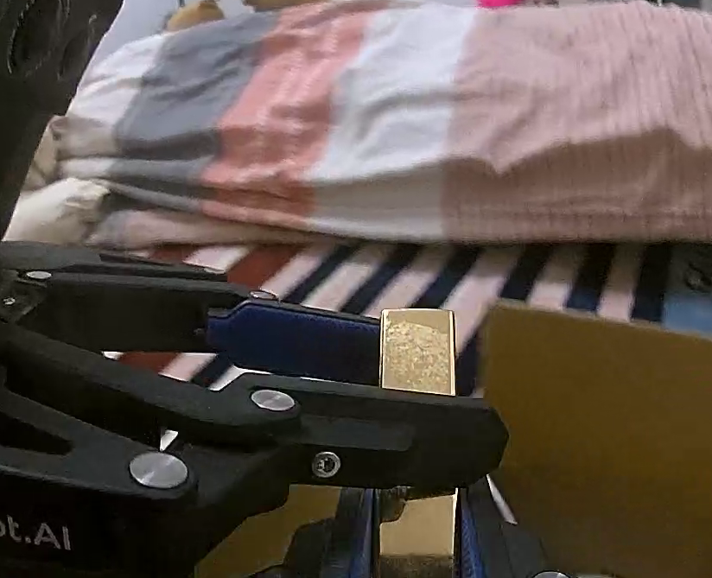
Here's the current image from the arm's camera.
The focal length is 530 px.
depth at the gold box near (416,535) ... 10 centimetres
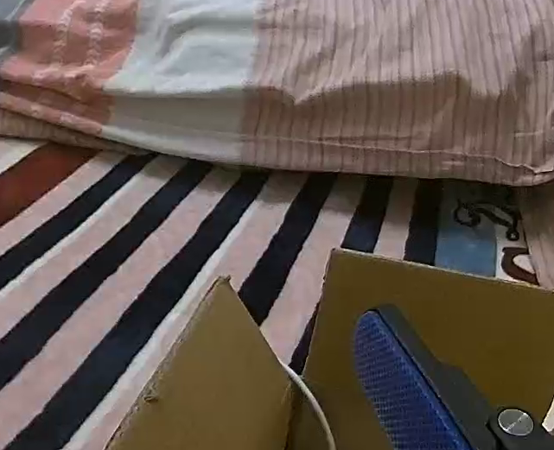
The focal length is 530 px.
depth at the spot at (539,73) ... 47 centimetres
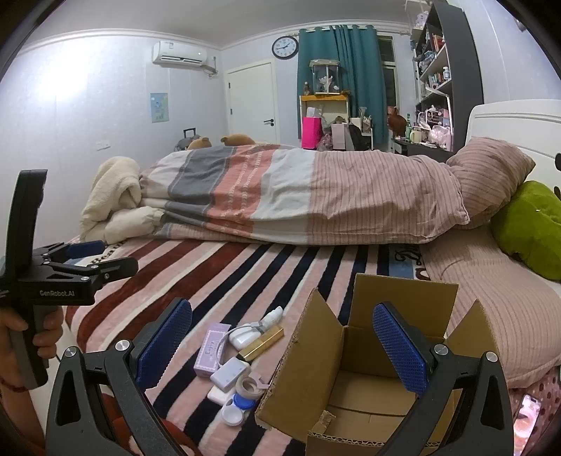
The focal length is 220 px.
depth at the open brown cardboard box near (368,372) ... 26 centimetres
